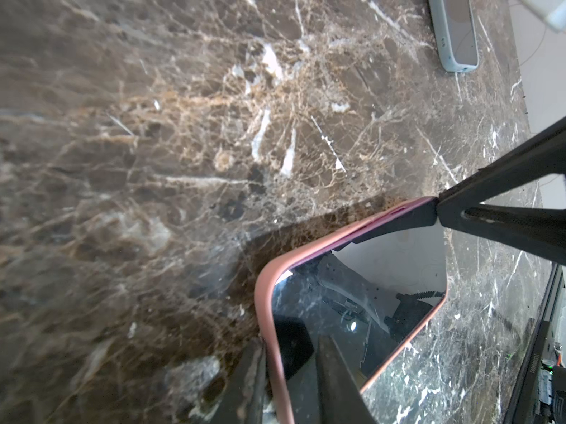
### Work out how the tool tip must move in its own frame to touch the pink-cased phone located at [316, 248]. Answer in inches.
right: 0.5 in, up: 1.2 in and forward: 0.9 in

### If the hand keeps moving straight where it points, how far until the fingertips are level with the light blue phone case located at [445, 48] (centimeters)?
19.3 cm

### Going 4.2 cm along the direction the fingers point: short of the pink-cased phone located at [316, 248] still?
no

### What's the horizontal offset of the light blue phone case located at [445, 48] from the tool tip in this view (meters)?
right: 0.142 m

